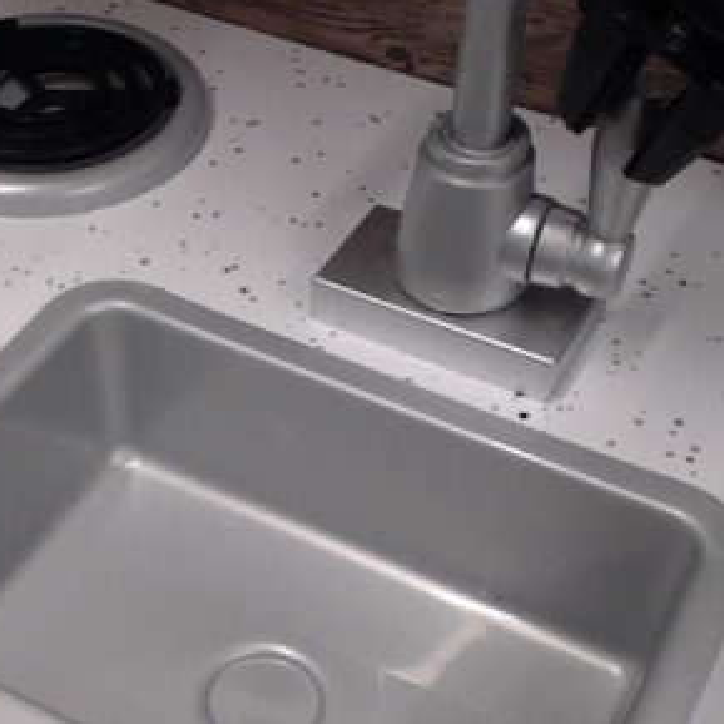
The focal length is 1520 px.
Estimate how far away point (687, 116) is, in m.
0.421
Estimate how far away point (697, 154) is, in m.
0.428
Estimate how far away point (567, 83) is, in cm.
44.6
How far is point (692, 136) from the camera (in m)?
0.425
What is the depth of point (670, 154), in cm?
43.6
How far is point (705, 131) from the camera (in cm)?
42.0
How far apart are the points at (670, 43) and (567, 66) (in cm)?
3.1
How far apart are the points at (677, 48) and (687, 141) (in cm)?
2.6
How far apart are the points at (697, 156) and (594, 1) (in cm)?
5.3
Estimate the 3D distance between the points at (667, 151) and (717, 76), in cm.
2.9
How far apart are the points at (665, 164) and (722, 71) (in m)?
0.034
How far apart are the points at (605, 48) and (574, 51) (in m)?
0.011
